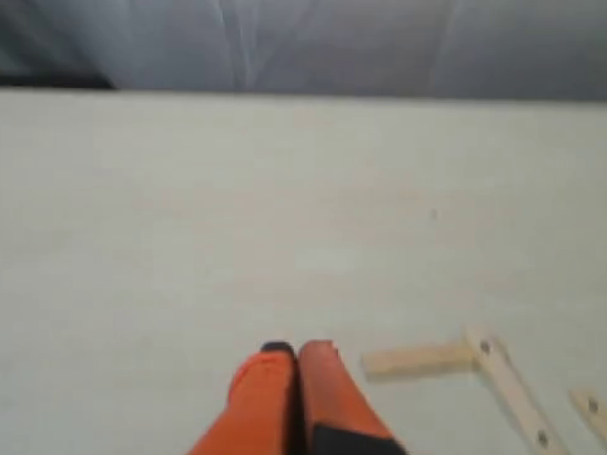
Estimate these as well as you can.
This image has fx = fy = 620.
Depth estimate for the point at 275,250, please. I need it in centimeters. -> Roughly 52.5 cm.
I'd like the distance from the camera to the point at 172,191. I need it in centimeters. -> It's roughly 56.0 cm from the lens.
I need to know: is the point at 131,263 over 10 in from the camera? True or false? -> True.
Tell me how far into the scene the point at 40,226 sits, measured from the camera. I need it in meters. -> The point at 40,226 sits about 0.509 m away.
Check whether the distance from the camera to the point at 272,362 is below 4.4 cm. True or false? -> False.
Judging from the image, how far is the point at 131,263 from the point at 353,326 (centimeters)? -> Looks like 18.4 cm.
